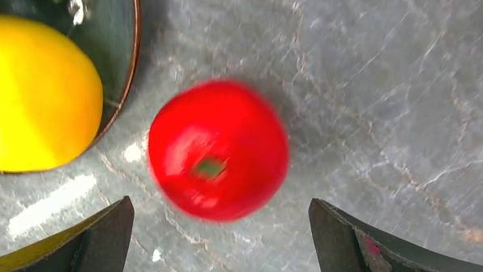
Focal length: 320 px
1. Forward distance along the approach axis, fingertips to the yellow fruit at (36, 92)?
3.1 cm.
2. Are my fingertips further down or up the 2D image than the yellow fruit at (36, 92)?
Down.
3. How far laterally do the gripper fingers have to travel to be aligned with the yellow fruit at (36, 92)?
7.9 cm to the left.
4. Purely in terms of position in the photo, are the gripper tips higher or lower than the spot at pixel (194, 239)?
Higher.
